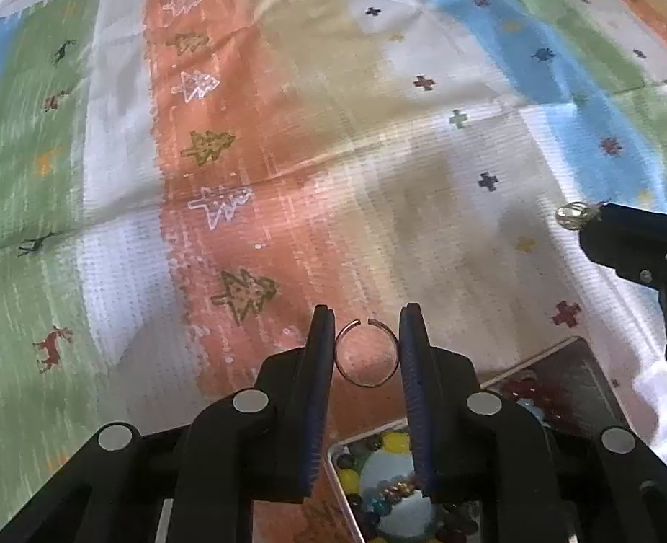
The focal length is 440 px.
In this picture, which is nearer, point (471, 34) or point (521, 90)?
point (521, 90)

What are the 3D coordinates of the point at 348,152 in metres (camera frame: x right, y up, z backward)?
(0.010, 0.085, -0.309)

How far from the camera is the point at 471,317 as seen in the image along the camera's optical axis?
273 millimetres

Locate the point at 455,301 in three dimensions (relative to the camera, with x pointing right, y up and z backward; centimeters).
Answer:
(7.8, -2.0, -27.8)

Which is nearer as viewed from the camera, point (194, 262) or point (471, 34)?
point (194, 262)

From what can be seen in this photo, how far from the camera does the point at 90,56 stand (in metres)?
0.36

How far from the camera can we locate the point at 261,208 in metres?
0.29

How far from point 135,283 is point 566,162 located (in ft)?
1.11

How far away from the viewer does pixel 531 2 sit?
425 mm

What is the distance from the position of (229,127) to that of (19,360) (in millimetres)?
238

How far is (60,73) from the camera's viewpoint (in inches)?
13.83

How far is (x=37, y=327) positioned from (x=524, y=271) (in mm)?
334

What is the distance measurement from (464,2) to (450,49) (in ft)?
0.34

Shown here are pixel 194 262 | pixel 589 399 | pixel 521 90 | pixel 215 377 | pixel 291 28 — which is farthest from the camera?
pixel 291 28

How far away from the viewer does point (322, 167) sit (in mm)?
303

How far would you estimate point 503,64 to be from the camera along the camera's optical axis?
36.5 centimetres

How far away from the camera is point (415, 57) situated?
1.193ft

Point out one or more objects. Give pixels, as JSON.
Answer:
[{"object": "thin open metal ring", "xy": [367, 352]}]
